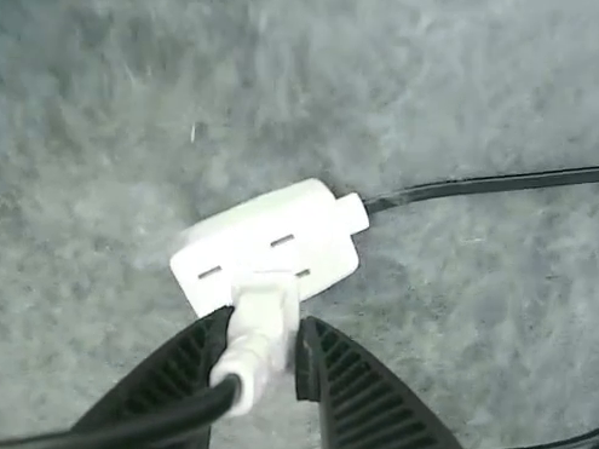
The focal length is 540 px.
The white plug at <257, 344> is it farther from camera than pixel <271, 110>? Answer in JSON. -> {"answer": false}
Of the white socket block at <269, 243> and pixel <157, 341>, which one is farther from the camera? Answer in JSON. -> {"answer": "pixel <157, 341>"}
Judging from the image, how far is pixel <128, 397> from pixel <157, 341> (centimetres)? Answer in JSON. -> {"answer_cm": 8.6}
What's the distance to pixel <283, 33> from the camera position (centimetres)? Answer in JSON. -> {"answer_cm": 15.0}
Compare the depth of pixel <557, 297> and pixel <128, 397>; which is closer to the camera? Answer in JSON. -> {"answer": "pixel <128, 397>"}
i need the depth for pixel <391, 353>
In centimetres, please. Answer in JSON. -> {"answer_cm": 18.7}
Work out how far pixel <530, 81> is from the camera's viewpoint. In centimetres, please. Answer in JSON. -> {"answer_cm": 16.0}
